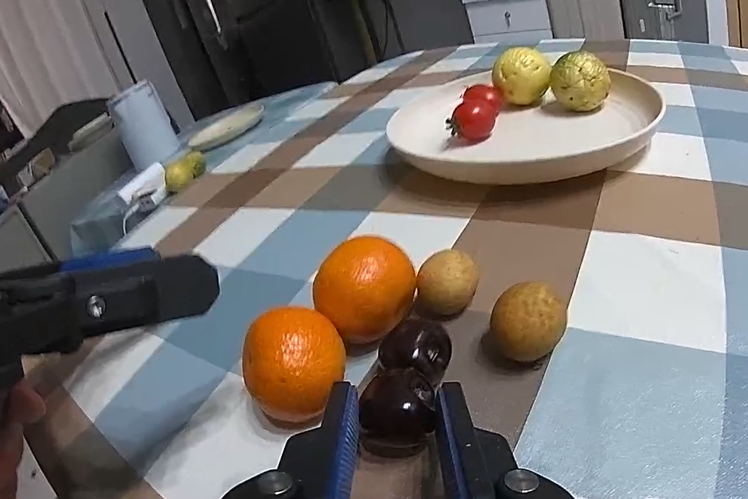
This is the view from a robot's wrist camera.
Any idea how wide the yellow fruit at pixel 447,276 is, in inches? Around 0.9 in
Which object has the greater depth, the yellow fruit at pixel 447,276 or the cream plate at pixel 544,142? The cream plate
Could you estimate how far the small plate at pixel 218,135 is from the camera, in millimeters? Around 791 mm
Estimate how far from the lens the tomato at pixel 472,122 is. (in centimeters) Around 25.7 cm
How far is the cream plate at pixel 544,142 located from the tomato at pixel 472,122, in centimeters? Around 4.6 cm
